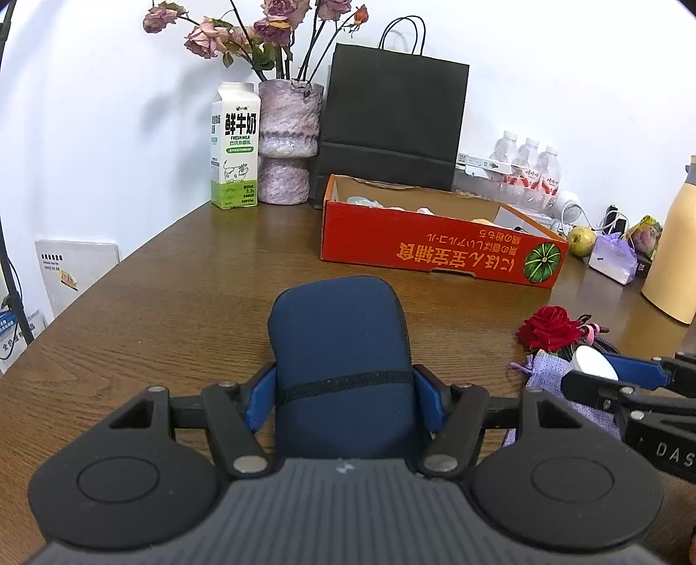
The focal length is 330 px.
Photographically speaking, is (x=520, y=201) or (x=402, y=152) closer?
(x=402, y=152)

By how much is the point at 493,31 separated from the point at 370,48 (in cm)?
32.8

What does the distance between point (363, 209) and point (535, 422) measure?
29.7 centimetres

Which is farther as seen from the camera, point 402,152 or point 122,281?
point 402,152

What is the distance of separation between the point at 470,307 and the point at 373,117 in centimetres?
39.7

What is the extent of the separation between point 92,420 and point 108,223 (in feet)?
2.651

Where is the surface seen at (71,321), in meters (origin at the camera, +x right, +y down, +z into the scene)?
(-0.243, 0.029, 0.209)

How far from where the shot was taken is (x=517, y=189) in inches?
24.93

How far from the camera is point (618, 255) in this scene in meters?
0.469

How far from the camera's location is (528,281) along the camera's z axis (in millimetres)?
384

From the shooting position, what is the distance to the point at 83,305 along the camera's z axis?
23.3 cm

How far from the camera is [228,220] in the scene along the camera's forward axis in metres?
0.486

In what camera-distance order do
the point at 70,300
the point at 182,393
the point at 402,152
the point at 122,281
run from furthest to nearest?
the point at 70,300 > the point at 402,152 > the point at 122,281 > the point at 182,393

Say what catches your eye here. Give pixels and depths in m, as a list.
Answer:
- cap (593, 362): 0.157 m
- navy blue soft case (339, 330): 0.145 m
- pouch (548, 369): 0.201 m
- brown table (174, 313): 0.248 m

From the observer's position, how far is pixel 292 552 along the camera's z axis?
3.6cm

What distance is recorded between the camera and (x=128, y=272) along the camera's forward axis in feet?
0.983

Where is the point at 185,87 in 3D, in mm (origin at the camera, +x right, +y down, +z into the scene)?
(-364, -460, 568)

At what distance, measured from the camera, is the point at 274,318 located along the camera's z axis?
0.508 feet
